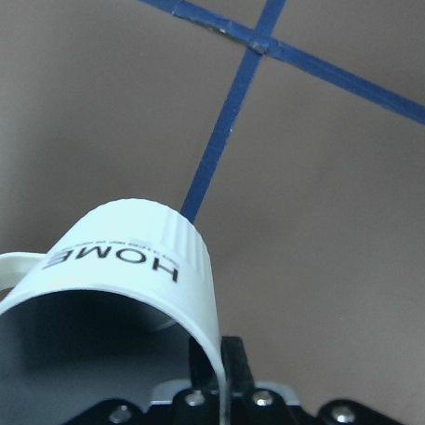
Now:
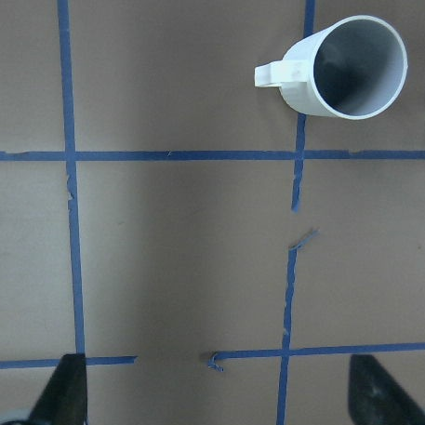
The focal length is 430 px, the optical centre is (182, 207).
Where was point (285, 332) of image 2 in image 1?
out of view
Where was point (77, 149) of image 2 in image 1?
out of view
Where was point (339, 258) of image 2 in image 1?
out of view
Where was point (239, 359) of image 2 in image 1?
out of view
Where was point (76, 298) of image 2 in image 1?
out of view
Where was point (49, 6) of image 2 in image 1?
out of view
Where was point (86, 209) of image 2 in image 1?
out of view
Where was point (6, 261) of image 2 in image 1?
out of view
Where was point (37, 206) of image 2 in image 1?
out of view
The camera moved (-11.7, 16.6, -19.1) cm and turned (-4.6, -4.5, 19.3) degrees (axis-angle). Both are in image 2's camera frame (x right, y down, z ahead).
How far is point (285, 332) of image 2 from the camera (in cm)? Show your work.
Same point in image 1: out of view, so can't triangulate
Depth ≈ 51.3 cm
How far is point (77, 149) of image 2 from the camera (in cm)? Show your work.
Same point in image 1: out of view, so can't triangulate
Depth ≈ 44.2 cm
